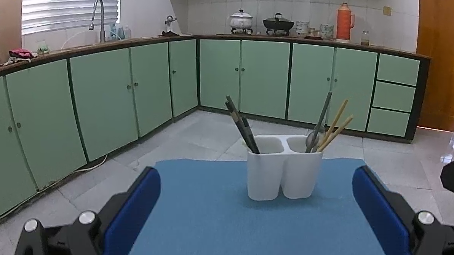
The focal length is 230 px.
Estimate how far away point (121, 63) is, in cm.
138.8
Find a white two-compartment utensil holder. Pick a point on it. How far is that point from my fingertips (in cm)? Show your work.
Where the fingertips would meet: at (256, 166), depth ≈ 13.1 cm
White two-compartment utensil holder: at (282, 164), depth ≈ 44.1 cm
Ahead = object depth - fingertip depth = 44.1 - 13.1 = 31.0 cm
Right of the fingertips ≈ 4.9 cm
Down from the fingertips ≈ 8.0 cm
Straight-line distance = √(ahead² + right² + down²) = √(31.0² + 4.9² + 8.0²) = 32.4 cm
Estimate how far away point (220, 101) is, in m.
2.341
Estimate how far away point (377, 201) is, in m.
0.087
